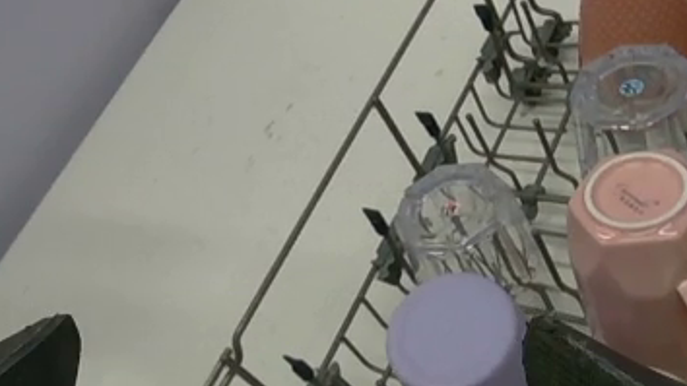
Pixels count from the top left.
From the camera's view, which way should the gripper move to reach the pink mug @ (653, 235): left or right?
right
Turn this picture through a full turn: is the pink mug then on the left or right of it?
right
